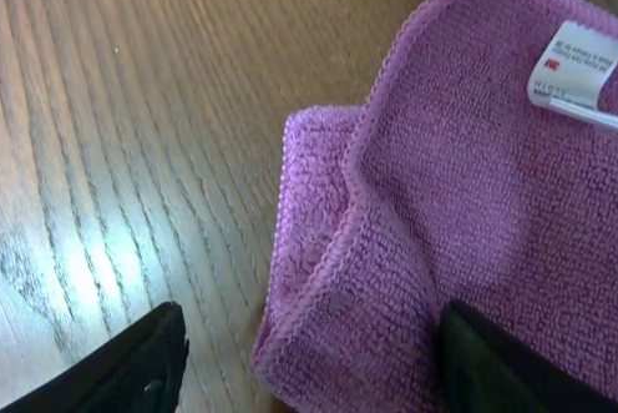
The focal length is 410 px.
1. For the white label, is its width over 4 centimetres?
No.
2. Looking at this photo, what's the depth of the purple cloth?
Around 10.9 centimetres.
